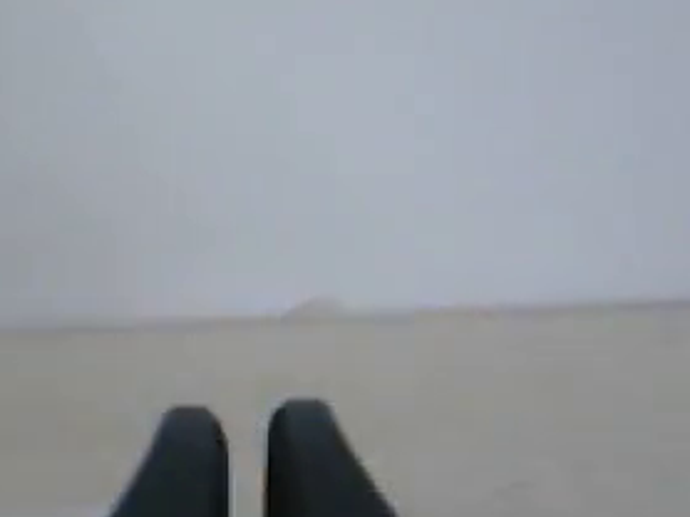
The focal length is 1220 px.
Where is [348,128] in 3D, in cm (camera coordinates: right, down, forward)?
(0.1, -4.7, 43.9)

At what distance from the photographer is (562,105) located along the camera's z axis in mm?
431

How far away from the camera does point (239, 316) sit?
0.499 meters

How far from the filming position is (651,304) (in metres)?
0.490

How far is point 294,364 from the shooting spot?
47.8 centimetres

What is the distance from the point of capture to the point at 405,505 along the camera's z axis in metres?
0.431

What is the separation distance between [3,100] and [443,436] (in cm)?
19.9

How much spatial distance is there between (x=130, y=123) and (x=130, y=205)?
40 mm

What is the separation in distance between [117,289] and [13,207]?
57mm

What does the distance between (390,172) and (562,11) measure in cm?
8.9

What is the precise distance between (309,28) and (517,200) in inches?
4.27

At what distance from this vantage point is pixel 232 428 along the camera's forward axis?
0.458 m

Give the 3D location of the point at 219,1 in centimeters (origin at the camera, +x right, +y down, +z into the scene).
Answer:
(-4.2, -8.6, 40.1)

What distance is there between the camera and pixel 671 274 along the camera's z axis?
489 mm

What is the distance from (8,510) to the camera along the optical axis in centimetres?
43.7

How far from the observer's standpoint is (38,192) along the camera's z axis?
0.460 metres

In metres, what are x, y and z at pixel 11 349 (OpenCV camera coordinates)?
(-0.136, 0.037, 0.493)

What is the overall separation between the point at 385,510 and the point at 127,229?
0.387 metres
